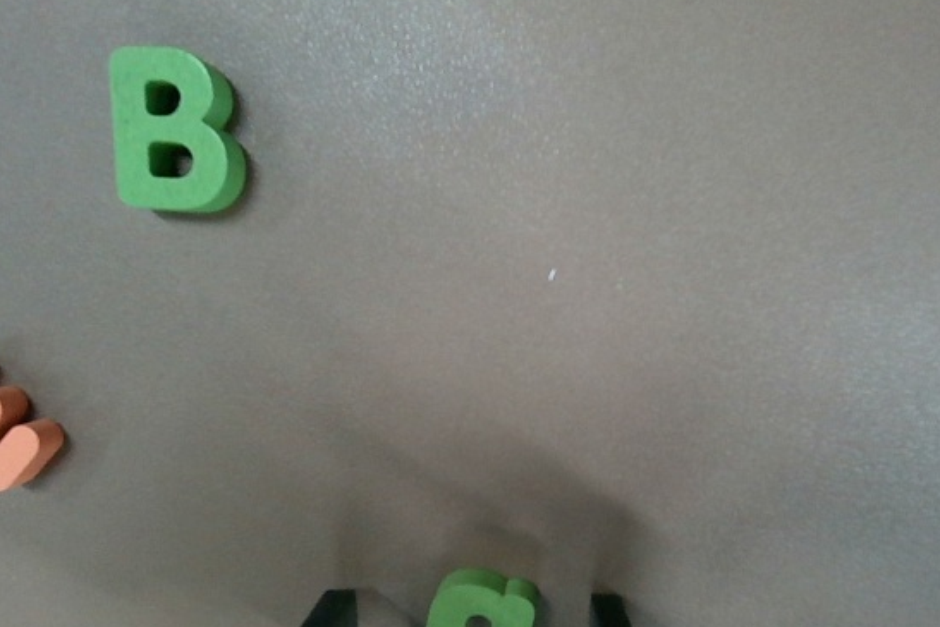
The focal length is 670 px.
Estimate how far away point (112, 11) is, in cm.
13.6
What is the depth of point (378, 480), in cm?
15.1
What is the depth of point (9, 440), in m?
0.152
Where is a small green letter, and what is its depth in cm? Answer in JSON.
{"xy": [181, 165], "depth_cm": 14.0}
